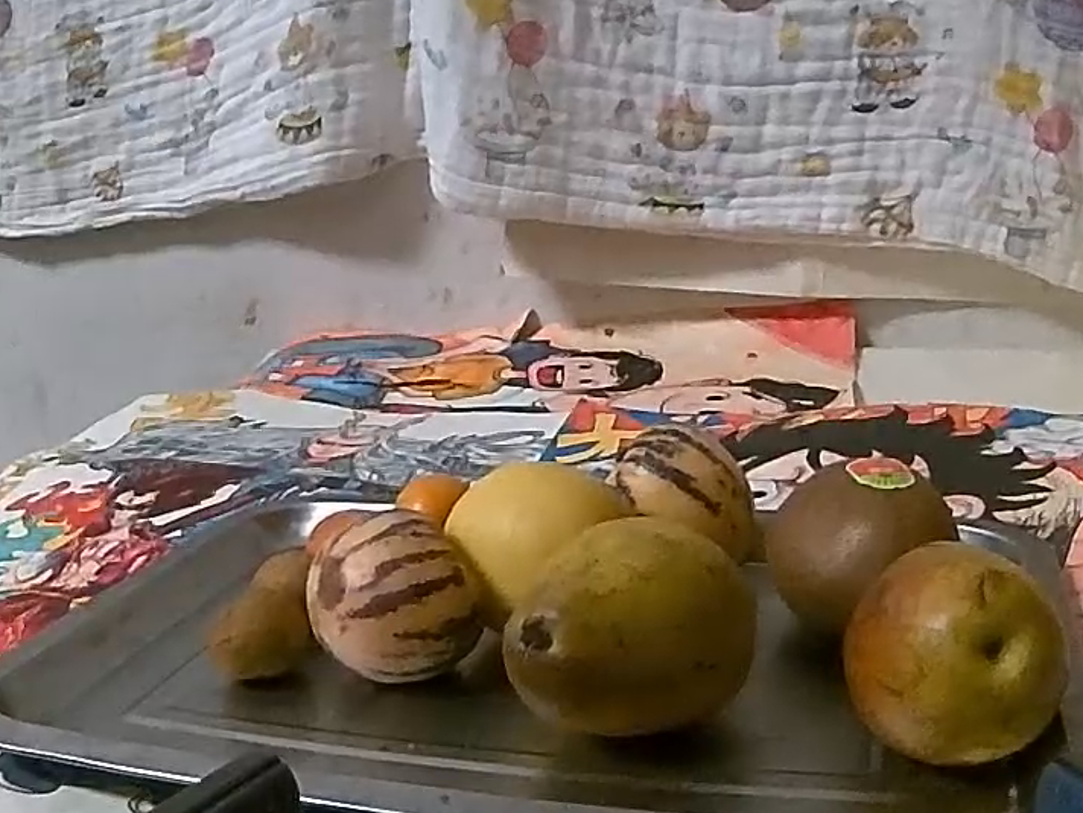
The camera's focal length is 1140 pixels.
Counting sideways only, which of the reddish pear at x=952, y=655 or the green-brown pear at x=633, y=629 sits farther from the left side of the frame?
The reddish pear

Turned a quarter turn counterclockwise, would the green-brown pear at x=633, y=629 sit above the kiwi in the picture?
No

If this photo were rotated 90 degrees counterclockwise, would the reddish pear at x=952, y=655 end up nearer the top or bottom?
Top

